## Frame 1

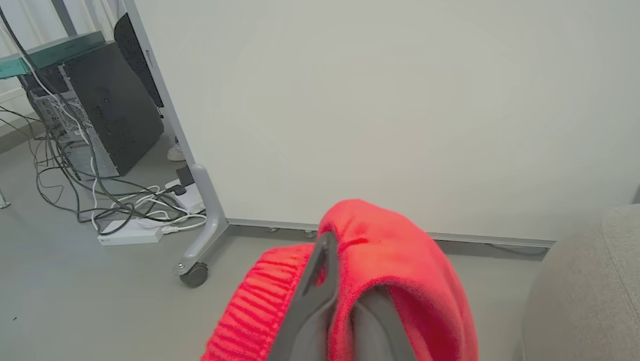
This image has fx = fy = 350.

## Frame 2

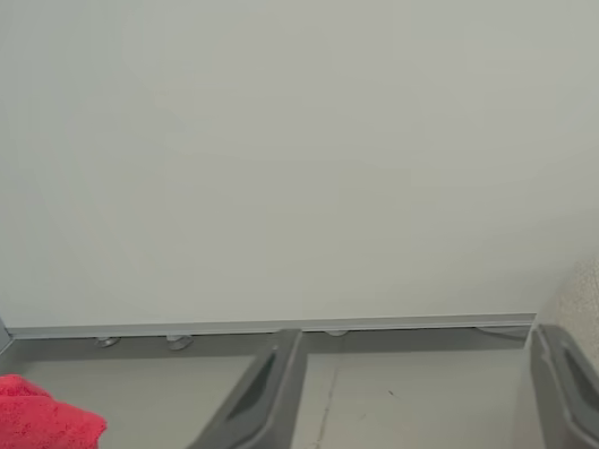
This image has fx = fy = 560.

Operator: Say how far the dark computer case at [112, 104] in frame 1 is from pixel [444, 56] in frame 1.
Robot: ~141.6 cm
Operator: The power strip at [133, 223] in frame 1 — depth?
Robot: ~110.9 cm
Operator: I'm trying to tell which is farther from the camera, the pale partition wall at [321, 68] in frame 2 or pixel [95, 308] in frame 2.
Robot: pixel [95, 308] in frame 2
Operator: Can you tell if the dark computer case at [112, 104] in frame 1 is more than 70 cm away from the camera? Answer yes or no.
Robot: yes
